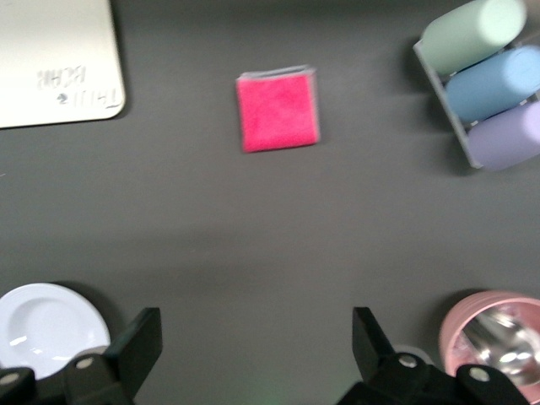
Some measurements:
Please tell me the depth of the spot at pixel (198, 113) as seen from the camera. Reply in plain English.
Along the camera's viewing axis, the spot at pixel (198, 113) is 53.2 centimetres out.
camera to the spot at pixel (102, 95) distance pls
Reply in plain English.
The distance from the camera to the spot at pixel (102, 95) is 52.7 centimetres.
How far is the spot at pixel (102, 95) away from the spot at pixel (198, 113)? Reply in plain English.
Taking depth into account, the spot at pixel (102, 95) and the spot at pixel (198, 113) are 15.9 centimetres apart.
